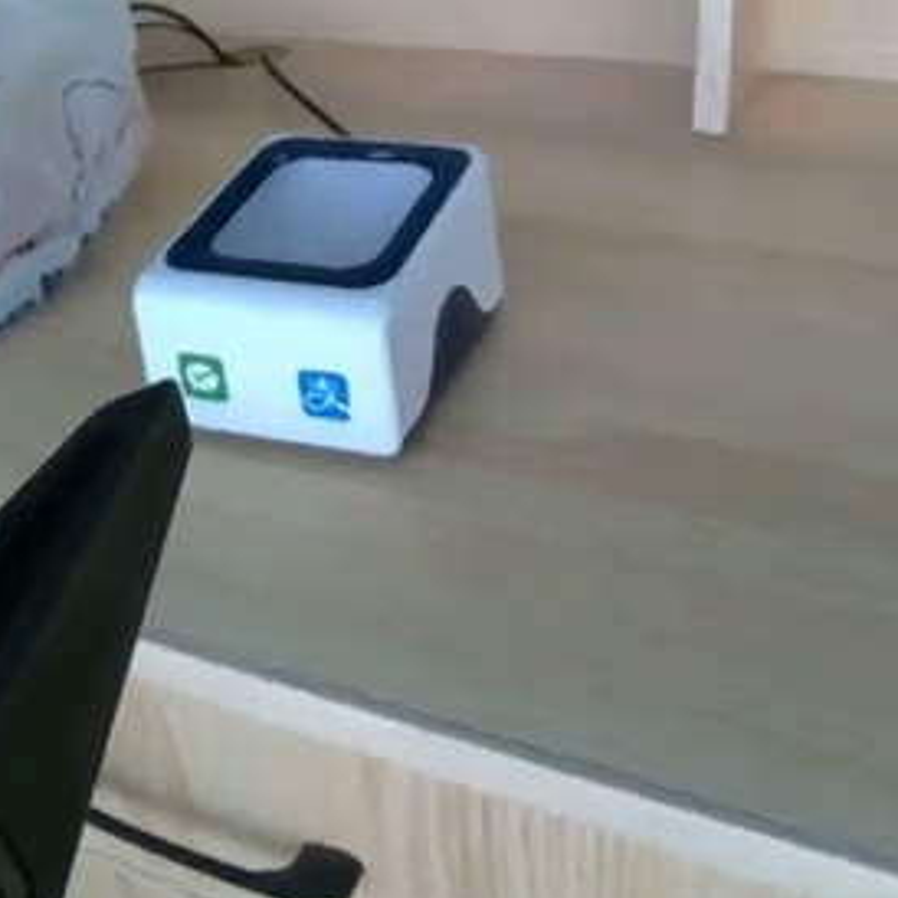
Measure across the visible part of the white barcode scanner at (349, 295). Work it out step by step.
Real size ≈ 10.6 cm
Opposite edges: (203, 209), (463, 363)
Apparent size = √((463 − 203)² + (363 − 209)²) = 302 px
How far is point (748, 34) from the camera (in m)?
0.586
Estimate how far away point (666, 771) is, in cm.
25.9
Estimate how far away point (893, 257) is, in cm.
45.4
